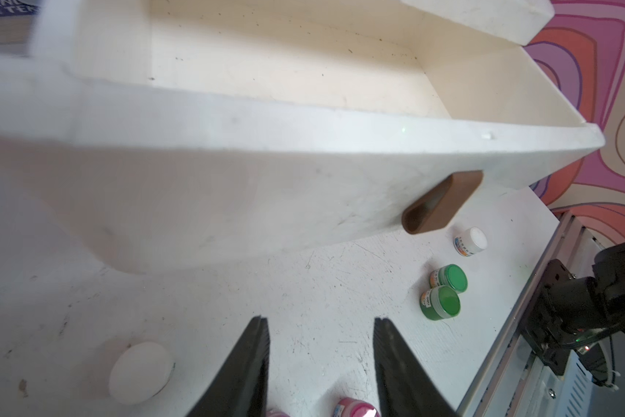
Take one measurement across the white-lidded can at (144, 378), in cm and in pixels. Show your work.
True size ≈ 3.9 cm
Opposite edges: (120, 355), (158, 392)
Apparent size = √((158 − 120)² + (392 − 355)²) = 53 px
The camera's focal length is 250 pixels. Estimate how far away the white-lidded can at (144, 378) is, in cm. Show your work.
Distance = focal length × true size / apparent size = 250 × 3.9 / 53 = 18.4 cm
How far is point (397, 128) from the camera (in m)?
0.070
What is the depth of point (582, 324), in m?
0.343
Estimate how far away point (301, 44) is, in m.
0.173
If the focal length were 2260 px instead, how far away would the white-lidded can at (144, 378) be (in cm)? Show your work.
Distance = focal length × true size / apparent size = 2260 × 3.9 / 53 = 166.3 cm
